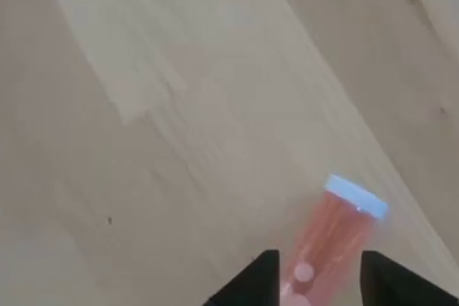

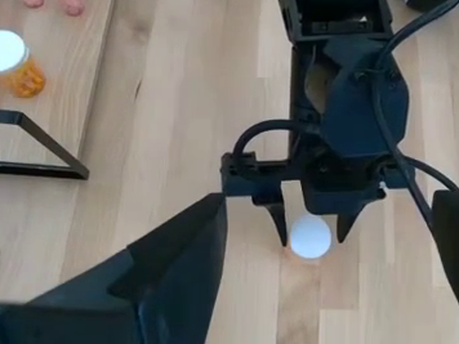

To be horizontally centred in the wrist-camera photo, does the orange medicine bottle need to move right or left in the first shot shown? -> left
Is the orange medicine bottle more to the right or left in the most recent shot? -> left
